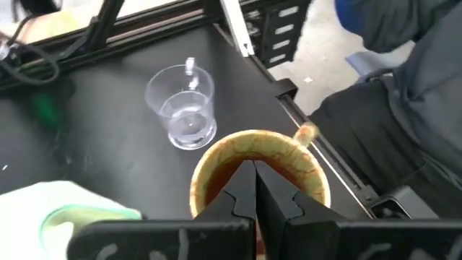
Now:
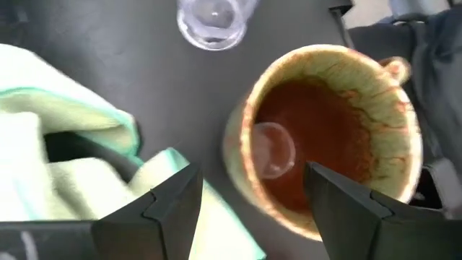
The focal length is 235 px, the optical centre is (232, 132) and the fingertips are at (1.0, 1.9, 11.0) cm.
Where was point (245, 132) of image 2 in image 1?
[192, 199]
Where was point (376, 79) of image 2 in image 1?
[284, 143]
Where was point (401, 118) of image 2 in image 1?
[310, 164]
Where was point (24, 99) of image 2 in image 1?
[66, 213]
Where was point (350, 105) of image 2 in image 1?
[282, 164]
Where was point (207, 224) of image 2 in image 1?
out of view
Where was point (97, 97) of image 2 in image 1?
[113, 203]
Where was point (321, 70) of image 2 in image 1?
[249, 146]
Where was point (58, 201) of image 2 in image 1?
out of view
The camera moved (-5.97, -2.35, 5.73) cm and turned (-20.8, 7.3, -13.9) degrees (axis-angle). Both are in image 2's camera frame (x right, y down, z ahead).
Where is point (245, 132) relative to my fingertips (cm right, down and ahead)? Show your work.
Match in image 1: (192, 199)
Lens distortion: small
Without the rotation = (192, 199) rotated by (20.8, -7.3, 13.9) degrees = (157, 98)
Parallax in x = 157 − 245 = -88 px
Pixels from centre = 157 − 232 = -75 px
Depth = (focal length × move right − pixels from centre × move ahead) ÷ parallax = (235 × (-5.97) − (-75) × 5.73) ÷ (-88) = (-1402.95 − (-429.75)) ÷ (-88) = -973.2 ÷ (-88) = 11.1 cm
Right of the camera = (x − centre x) × depth ÷ focal length = (245 − 232) × 11.1 ÷ 235 = 0.6 cm
Down from the camera = (y − centre y) × depth ÷ focal length = (132 − 132) × 11.1 ÷ 235 = 0.0 cm
Offset = (right, down, depth) − fingertips = (0.6, 0.0, 11.1) − (1.0, 1.9, 11.0) = (-0.4, -1.9, 0.1) cm
Between the fingers? maybe
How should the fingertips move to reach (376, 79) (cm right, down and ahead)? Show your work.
Match in image 1: (284, 143)
Lens distortion: small
Without the rotation = (284, 143) rotated by (20.8, -7.3, 13.9) degrees = (261, 66)
Parallax in x = 261 − 376 = -115 px
Pixels from centre = 261 − 232 = 29 px
Depth = (focal length × move right − pixels from centre × move ahead) ÷ parallax = (235 × (-5.97) − 29 × 5.73) ÷ (-115) = (-1402.95 − 166.17) ÷ (-115) = -1569.12 ÷ (-115) = 13.6 cm
Right of the camera ≈ 8.4 cm
Down from the camera ≈ -3.2 cm
Offset = (right, down, depth) − fingertips = (8.4, -3.2, 13.6) − (1.0, 1.9, 11.0) = (7.4, -5.1, 2.6) cm
Between the fingers? no
